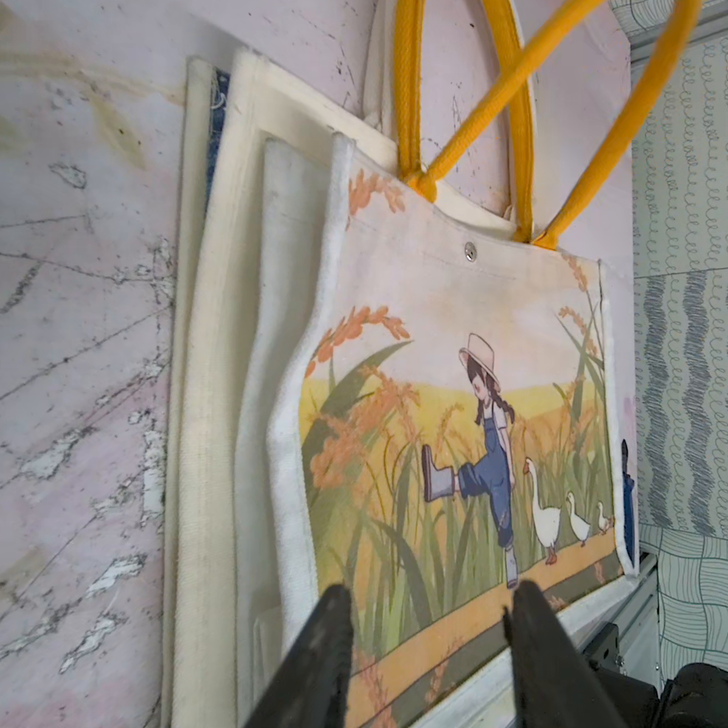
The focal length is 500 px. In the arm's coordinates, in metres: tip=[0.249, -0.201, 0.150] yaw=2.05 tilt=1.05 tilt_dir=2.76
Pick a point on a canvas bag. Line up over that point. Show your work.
Canvas bag: at (425, 504)
Where the gripper would land: (126, 515)
Gap right in the image ≈ 0.119 m
Gap up in the image ≈ -0.010 m (measured in the arm's xy plane; from this camera angle, the point appears above the landing spot)
Image right, in the arm's axes = (cos(yaw), sin(yaw)) = (cos(2.05), sin(2.05)) = (-0.461, 0.887)
Image up, in the arm's axes = (-sin(yaw), cos(yaw)) = (-0.887, -0.461)
Move = gap right * image right + gap up * image up = 0.119 * (-0.461, 0.887) + (-0.010) * (-0.887, -0.461) = (-0.046, 0.110) m
New position = tip + move = (0.249, -0.201) + (-0.046, 0.110) = (0.203, -0.091) m
Length of the move = sqrt((-0.046)^2 + 0.110^2) = 0.119 m
Lined up before the move (within 0.02 m)? 0.119 >= 0.02, so no
